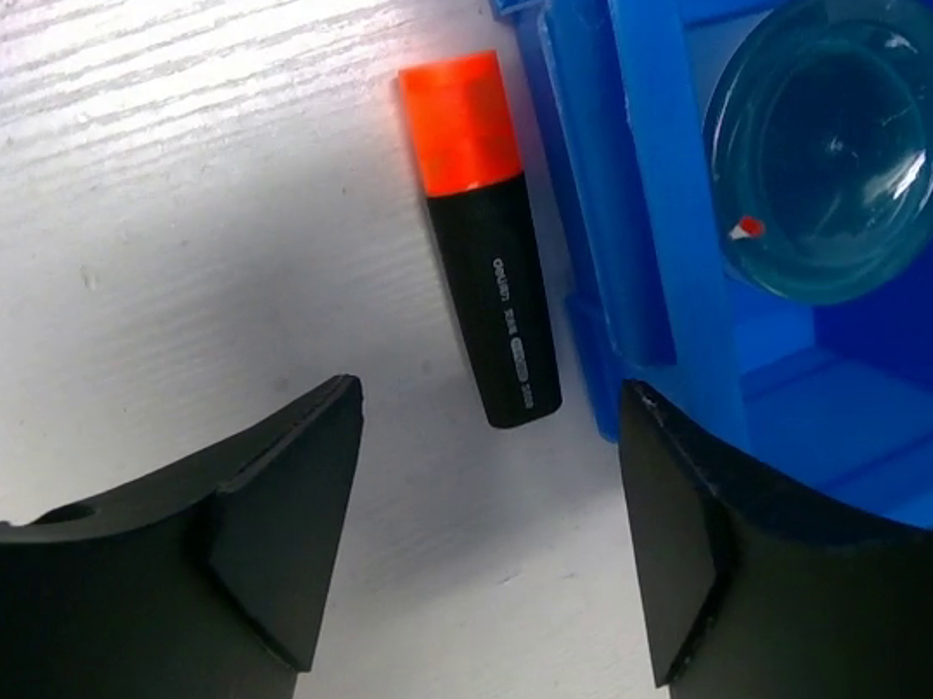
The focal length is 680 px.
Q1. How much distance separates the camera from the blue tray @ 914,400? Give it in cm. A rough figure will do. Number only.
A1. 19

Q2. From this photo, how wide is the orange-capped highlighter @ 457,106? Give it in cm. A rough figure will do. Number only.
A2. 3

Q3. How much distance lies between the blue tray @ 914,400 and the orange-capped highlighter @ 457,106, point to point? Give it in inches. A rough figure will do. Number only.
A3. 6

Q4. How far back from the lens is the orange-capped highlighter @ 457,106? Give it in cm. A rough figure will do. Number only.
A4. 17

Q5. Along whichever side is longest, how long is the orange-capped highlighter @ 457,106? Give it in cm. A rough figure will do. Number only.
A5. 10

